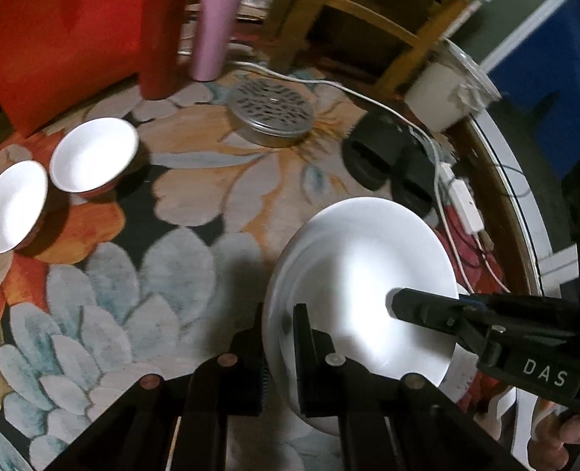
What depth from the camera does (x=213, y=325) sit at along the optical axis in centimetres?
24.3

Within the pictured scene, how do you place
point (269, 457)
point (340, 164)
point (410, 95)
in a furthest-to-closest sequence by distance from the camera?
point (410, 95) → point (340, 164) → point (269, 457)

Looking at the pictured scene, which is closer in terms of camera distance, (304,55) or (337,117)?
(337,117)

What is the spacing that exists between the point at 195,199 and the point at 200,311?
130mm

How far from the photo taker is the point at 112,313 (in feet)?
0.68

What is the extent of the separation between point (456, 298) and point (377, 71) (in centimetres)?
78.6

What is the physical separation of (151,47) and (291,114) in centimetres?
23.2

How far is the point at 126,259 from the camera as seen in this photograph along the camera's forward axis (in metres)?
0.23

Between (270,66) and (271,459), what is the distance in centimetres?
62.7

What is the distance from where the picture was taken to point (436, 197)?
45.5 centimetres

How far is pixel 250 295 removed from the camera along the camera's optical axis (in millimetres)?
270

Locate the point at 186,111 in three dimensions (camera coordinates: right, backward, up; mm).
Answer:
(-155, -334, 190)

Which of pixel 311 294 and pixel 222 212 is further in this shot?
pixel 222 212

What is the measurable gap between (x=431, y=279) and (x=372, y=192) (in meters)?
0.30

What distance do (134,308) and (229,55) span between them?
1.611ft

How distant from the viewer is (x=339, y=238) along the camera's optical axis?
5.08 inches

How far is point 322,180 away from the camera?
372 millimetres

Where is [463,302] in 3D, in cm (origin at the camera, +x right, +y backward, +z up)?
(8.9, -10.5, -3.3)

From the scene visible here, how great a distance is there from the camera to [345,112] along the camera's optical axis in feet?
1.56

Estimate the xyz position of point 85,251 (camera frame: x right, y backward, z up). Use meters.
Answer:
(-0.224, -0.214, -0.015)

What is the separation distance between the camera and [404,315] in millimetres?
128

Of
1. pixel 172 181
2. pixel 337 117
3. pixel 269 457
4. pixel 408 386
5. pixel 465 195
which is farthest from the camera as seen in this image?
pixel 465 195

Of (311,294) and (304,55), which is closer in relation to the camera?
(311,294)
